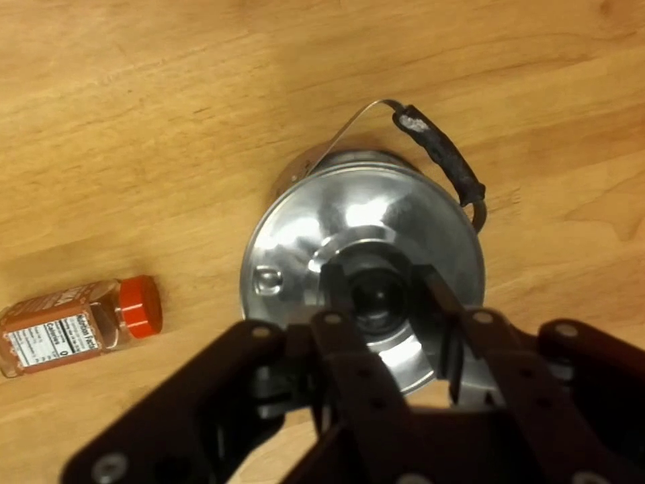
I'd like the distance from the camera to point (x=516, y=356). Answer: 0.11 m
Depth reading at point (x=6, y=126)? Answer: 0.32 m
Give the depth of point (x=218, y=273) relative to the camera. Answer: 0.37 m
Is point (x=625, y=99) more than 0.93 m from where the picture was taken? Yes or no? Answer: no
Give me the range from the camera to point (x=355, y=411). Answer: 0.09 m
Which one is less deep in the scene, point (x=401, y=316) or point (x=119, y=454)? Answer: point (x=119, y=454)
